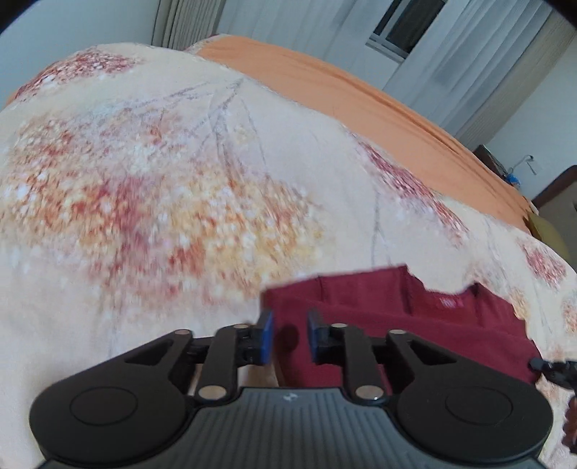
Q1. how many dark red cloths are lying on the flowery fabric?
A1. There is one dark red cloth.

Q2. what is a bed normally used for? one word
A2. Sleeping

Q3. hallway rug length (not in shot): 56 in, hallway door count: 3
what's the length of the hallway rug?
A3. The hallway rug is 56 in long.

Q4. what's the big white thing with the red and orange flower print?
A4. a floral bedspread

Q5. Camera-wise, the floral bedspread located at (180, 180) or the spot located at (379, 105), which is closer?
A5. The floral bedspread is in front.

